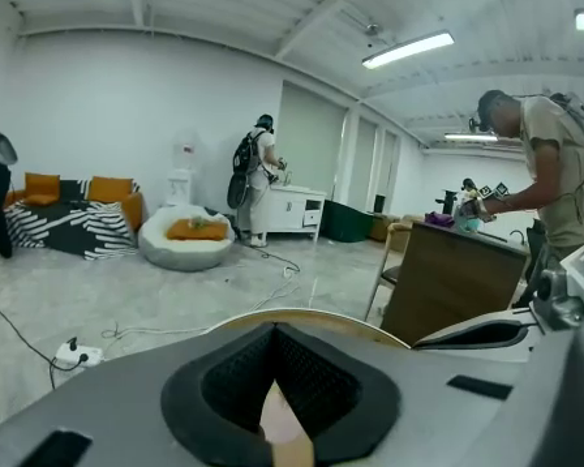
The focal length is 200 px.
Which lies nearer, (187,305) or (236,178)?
(187,305)

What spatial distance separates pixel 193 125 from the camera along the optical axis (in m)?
2.117

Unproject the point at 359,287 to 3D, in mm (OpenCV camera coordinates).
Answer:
(618, 496, 1751)

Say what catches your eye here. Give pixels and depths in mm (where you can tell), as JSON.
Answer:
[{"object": "pale beanbag", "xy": [185, 257], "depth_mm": 1440}, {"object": "orange-cushioned sofa", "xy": [77, 205]}]

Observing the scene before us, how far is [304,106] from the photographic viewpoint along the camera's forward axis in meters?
2.933

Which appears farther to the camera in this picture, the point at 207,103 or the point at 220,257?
the point at 207,103

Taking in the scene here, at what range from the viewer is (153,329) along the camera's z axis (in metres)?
0.824

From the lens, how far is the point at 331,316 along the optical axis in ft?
1.845

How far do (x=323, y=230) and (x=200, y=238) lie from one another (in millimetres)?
2236

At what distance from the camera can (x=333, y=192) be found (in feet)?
12.224

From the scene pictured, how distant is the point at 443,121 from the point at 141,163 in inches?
219.39

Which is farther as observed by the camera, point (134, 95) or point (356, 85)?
point (356, 85)

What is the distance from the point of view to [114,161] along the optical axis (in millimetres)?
1712

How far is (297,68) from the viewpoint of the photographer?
2427 millimetres

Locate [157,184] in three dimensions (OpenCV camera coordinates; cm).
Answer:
(-166.9, -60.6, 207.6)

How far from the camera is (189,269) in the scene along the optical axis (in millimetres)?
1482

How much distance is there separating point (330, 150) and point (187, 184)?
2.588 metres

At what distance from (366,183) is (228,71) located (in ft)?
11.044
